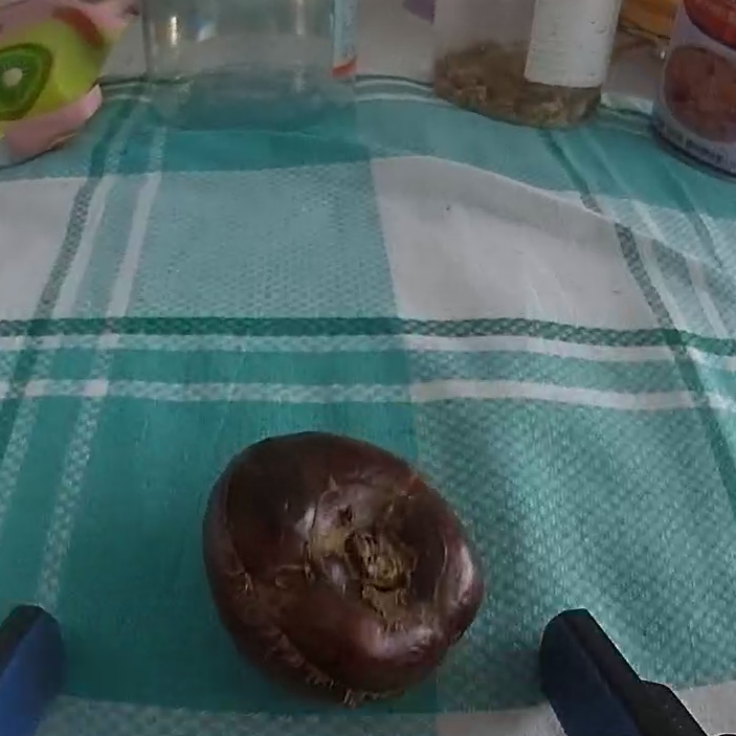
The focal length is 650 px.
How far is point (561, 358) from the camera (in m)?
0.155
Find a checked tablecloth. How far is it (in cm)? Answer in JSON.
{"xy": [617, 395], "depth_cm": 14.8}
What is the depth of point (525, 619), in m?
0.115
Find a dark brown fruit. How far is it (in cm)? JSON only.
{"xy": [341, 562], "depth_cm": 9.6}
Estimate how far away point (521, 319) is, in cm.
16.3
